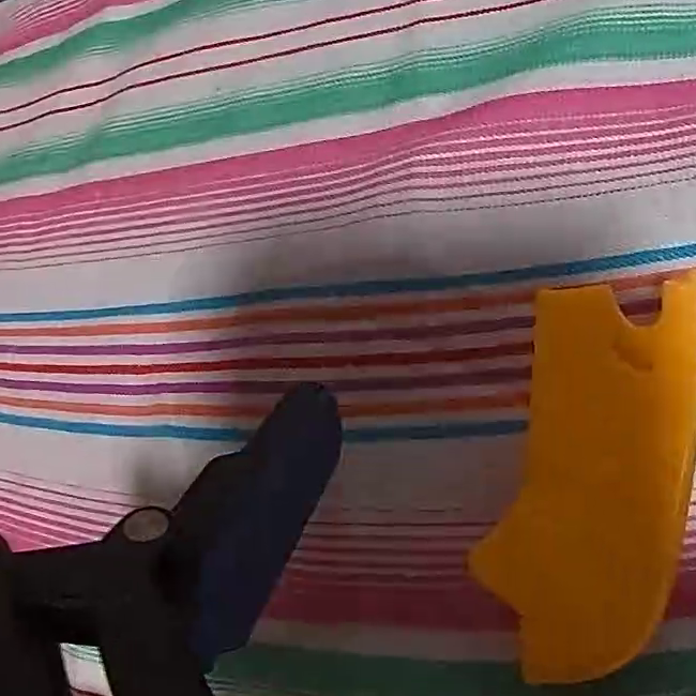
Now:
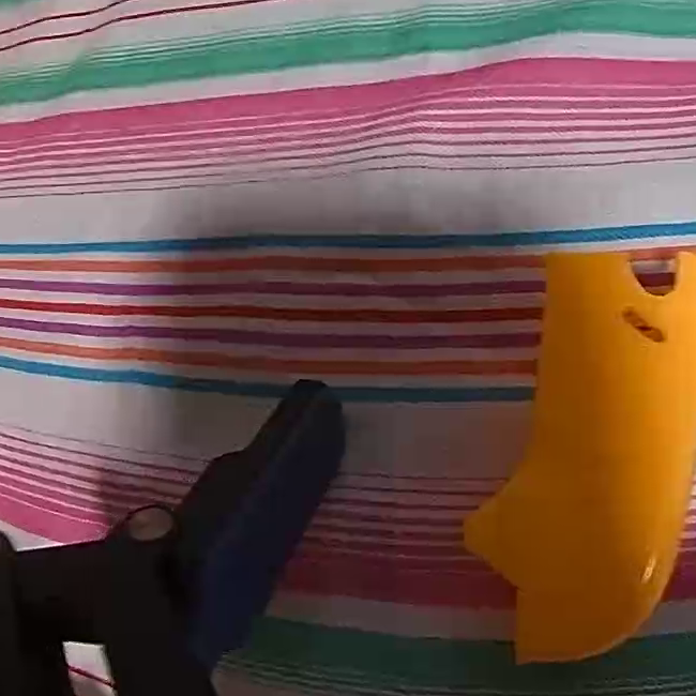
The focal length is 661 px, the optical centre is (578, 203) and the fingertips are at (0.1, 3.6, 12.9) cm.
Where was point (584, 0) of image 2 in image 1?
[567, 30]
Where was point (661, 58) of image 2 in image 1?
[646, 81]
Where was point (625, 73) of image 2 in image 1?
[612, 100]
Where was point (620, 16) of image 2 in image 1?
[603, 43]
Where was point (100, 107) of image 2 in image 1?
[117, 175]
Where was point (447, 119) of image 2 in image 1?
[440, 162]
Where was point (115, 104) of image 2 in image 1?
[131, 171]
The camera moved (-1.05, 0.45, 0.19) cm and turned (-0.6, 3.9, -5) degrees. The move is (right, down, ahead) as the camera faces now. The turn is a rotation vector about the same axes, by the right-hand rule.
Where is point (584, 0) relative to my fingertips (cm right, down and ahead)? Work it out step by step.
Same point in image 1: (567, 30)
Lens distortion: small
Without the rotation = (567, 30) rotated by (0.6, -3.9, 5) degrees = (537, 20)
Parallax in x = 537 − 584 = -47 px
Pixels from centre = 537 − 578 = -41 px
Depth = (focal length × move right − pixels from centre × move ahead) ÷ parallax = (661 × (-1.05) − (-41) × 0.19) ÷ (-47) = (-694.05 − (-7.79)) ÷ (-47) = -686.26 ÷ (-47) = 14.6 cm
Right of the camera = (x − centre x) × depth ÷ focal length = (584 − 578) × 14.6 ÷ 661 = 0.1 cm
Down from the camera = (y − centre y) × depth ÷ focal length = (0 − 203) × 14.6 ÷ 661 = -4.5 cm
From the fingertips = (right, down, depth) − fingertips = (0.1, -4.5, 14.6) − (0.1, 3.6, 12.9) = (0.0, -8.1, 1.7) cm
Would the fingertips close on that exact spot? no
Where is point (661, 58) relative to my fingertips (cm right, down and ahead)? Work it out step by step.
Same point in image 1: (646, 81)
Lens distortion: small
Without the rotation = (646, 81) rotated by (0.6, -3.9, 5) degrees = (612, 79)
Parallax in x = 612 − 661 = -49 px
Pixels from centre = 612 − 578 = 34 px
Depth = (focal length × move right − pixels from centre × move ahead) ÷ parallax = (661 × (-1.05) − 34 × 0.19) ÷ (-49) = (-694.05 − 6.46) ÷ (-49) = -700.51 ÷ (-49) = 14.3 cm
Right of the camera = (x − centre x) × depth ÷ focal length = (661 − 578) × 14.3 ÷ 661 = 1.8 cm
Down from the camera = (y − centre y) × depth ÷ focal length = (58 − 203) × 14.3 ÷ 661 = -3.1 cm
From the fingertips = (right, down, depth) − fingertips = (1.8, -3.1, 14.3) − (0.1, 3.6, 12.9) = (1.7, -6.7, 1.4) cm
Would the fingertips close on that exact spot? no
